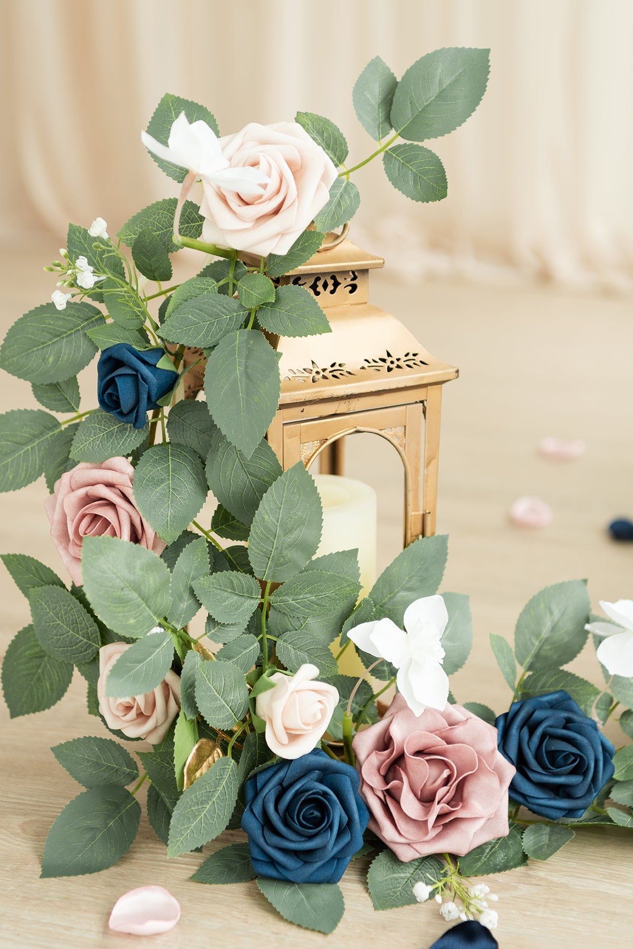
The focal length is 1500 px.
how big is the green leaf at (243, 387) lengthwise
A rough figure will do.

3 inches

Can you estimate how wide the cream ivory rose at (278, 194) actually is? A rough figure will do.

3 inches

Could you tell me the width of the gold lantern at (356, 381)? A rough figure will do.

6 inches

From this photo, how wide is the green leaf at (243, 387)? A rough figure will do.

2 inches

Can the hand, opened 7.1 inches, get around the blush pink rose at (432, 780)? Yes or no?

Yes

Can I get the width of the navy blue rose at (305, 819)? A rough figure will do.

3 inches

